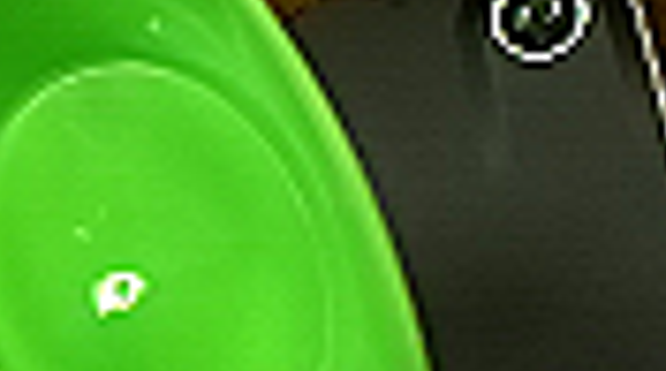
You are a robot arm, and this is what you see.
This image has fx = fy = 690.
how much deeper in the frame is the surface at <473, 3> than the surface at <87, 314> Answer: Roughly 26.9cm.
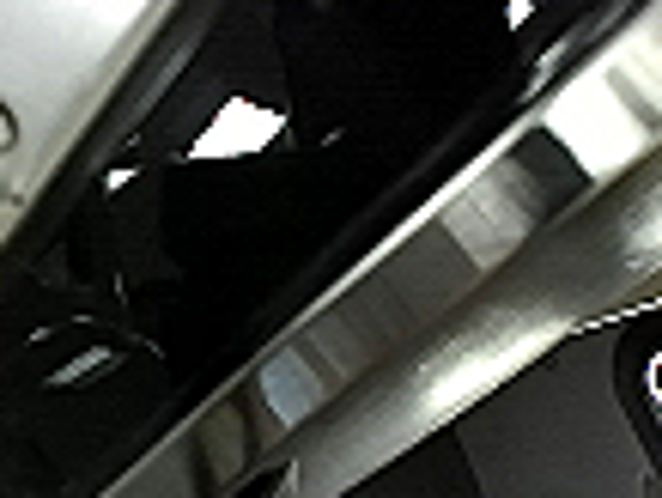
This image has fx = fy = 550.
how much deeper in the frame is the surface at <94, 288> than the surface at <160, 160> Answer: Roughly 2.9cm.
